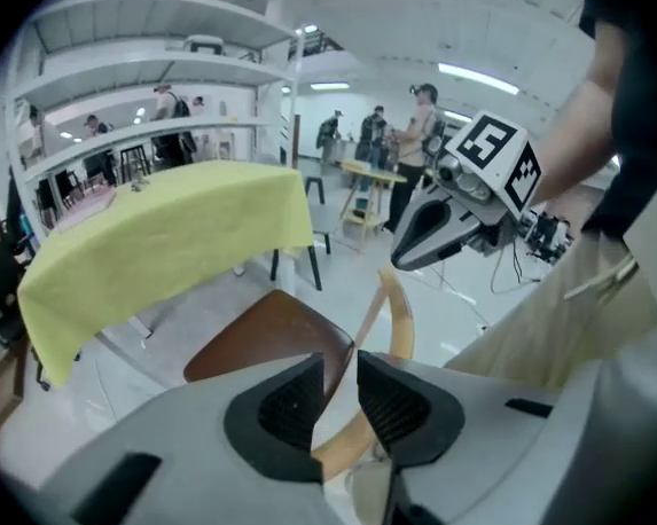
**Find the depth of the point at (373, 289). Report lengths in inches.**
It's 50.5in away.

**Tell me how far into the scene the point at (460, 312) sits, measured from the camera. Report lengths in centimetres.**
It's about 114.1cm away.

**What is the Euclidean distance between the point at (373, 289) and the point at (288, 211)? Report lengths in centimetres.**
About 90.9cm.

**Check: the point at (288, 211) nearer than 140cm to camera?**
Yes.

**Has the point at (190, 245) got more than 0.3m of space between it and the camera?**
Yes.

